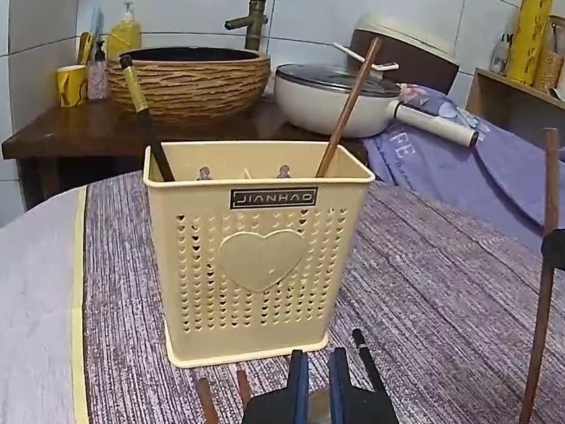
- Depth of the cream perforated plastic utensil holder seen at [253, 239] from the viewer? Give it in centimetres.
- Around 25 centimetres.
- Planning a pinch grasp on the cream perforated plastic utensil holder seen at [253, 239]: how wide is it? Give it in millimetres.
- Around 130 millimetres.
